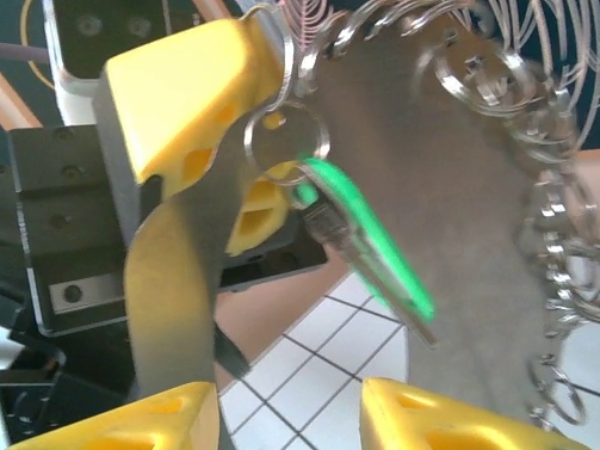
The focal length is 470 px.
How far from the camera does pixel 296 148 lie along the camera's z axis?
10.2 cm

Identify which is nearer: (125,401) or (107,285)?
(107,285)

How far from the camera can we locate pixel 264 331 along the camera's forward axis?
32.22 inches

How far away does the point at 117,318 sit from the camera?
153 millimetres

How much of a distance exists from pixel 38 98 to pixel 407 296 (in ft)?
2.30

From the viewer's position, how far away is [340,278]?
883 millimetres

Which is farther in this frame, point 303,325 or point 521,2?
point 303,325

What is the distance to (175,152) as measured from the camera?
105 mm

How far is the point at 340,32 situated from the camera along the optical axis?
9.7 cm

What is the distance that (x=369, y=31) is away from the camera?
0.323ft

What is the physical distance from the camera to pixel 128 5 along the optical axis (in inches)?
6.96

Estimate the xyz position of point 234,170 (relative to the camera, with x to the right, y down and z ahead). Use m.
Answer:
(-0.014, -0.012, 0.103)

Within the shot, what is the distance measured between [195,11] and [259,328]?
21.17 inches

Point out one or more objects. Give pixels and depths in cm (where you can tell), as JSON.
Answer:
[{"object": "green key", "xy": [365, 244], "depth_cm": 10.4}, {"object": "small split ring", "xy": [286, 145]}]

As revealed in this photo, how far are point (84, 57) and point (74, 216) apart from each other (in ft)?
0.20

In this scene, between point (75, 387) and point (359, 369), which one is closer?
point (75, 387)

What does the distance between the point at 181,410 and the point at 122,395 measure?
17.0 centimetres

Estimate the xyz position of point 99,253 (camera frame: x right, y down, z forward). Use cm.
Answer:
(-6.6, 0.9, 15.2)
